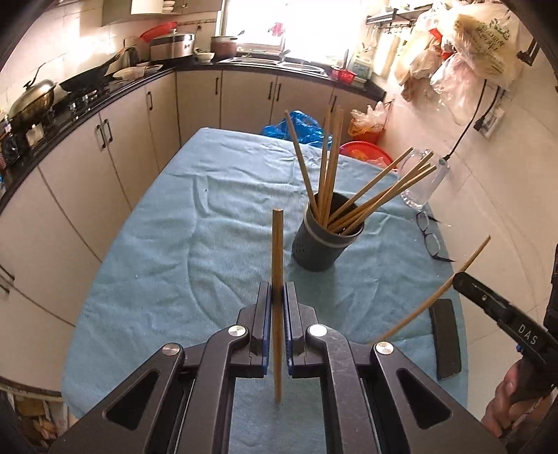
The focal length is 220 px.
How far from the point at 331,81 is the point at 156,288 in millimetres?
1407

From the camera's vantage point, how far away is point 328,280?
32.3 cm

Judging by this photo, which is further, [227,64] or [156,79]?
[227,64]

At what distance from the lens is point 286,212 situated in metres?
0.394

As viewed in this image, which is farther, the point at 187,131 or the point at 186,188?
the point at 187,131

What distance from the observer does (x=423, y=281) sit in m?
0.349

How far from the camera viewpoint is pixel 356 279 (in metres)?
0.332

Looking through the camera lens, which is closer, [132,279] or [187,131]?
[132,279]

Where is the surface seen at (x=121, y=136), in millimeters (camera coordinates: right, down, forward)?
(-810, -499, 808)

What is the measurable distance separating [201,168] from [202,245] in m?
0.202

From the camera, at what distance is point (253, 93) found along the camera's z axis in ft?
3.915

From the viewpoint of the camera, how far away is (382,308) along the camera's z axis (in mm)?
304

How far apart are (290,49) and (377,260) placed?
6.133ft

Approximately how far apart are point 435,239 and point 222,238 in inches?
19.25

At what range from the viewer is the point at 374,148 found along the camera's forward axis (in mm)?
884

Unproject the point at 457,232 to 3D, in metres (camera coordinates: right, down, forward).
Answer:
(0.566, -0.001, 0.497)

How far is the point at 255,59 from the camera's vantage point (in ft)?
4.125

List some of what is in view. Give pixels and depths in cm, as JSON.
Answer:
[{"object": "dark grey utensil cup", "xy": [322, 245], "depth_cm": 27.3}, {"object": "blue towel-covered table", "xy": [174, 223], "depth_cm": 33.5}]
